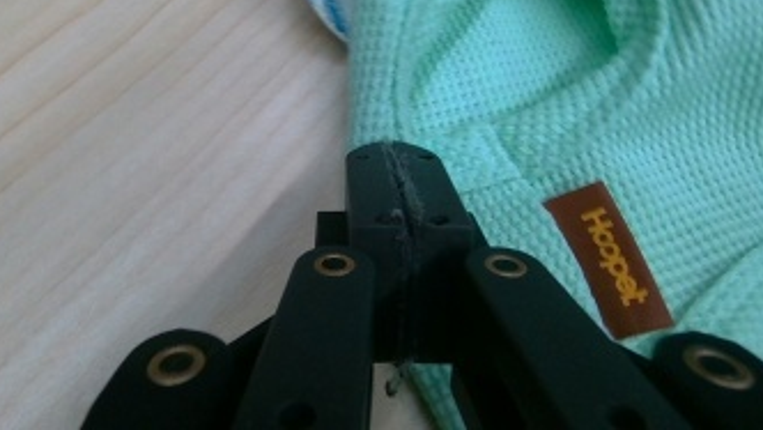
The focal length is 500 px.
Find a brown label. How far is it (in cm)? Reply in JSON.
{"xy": [587, 215], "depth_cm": 10.0}
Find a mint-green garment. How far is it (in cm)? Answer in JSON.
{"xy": [587, 28], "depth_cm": 13.2}
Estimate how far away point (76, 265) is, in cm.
10.5
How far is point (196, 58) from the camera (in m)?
0.127
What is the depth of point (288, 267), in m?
0.110
